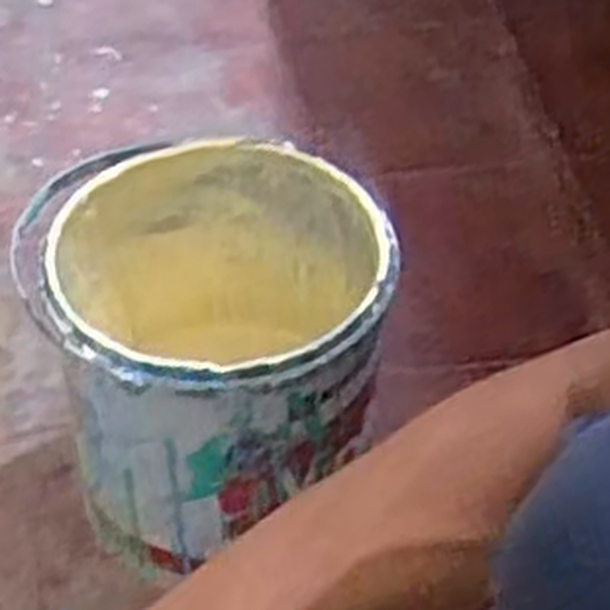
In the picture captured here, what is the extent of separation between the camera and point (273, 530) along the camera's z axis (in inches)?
18.43

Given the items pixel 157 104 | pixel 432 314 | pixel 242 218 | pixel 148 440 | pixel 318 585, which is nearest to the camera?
pixel 318 585

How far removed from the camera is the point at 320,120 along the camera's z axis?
41.15 inches

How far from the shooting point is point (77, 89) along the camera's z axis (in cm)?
104.8

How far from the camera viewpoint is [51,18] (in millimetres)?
1131

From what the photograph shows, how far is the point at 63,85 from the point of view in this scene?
1.054 meters

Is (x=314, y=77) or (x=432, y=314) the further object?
(x=314, y=77)

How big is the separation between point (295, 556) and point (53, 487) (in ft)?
1.160

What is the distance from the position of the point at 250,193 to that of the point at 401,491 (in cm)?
30.7

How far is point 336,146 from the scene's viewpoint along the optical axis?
3.367 ft

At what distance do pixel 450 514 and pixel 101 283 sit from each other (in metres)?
0.335

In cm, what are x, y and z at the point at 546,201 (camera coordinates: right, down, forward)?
(18.0, -7.8, 98.5)

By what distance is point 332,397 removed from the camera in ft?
2.088

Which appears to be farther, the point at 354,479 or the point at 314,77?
the point at 314,77

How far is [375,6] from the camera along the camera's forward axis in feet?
3.648

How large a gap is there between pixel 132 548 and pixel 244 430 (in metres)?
0.135

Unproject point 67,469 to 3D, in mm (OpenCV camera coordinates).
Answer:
(-146, 102, 786)

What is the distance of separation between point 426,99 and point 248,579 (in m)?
0.665

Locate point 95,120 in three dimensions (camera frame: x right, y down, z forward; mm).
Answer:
(-166, -146, 1015)

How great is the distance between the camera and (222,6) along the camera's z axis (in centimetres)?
114.0

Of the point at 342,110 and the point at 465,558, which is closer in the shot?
the point at 465,558

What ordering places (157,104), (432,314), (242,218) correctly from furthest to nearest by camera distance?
(157,104)
(432,314)
(242,218)

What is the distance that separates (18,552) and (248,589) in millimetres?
329
